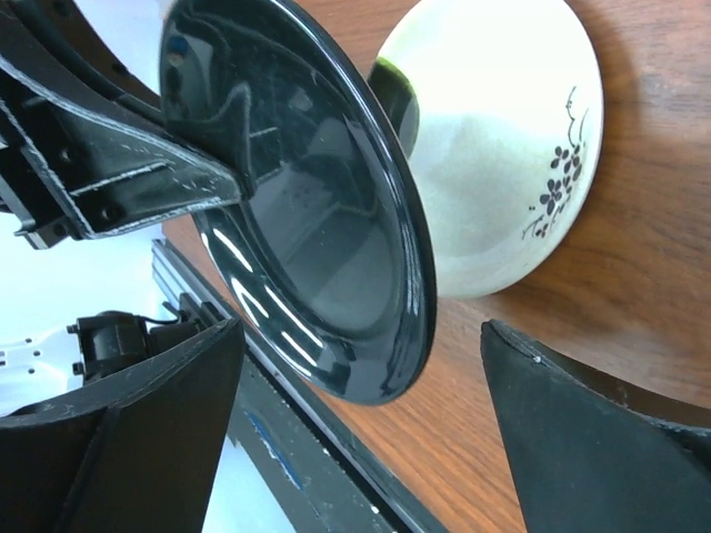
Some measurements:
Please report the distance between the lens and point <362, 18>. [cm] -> Maybe 28.3 centimeters.
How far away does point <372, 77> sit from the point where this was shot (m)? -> 0.254 meters from the camera.
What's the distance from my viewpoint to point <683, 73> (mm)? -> It's roughly 151 millimeters from the lens.
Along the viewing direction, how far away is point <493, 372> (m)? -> Depth: 0.135 meters.
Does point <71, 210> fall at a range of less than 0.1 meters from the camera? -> no
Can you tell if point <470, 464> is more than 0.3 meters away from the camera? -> no
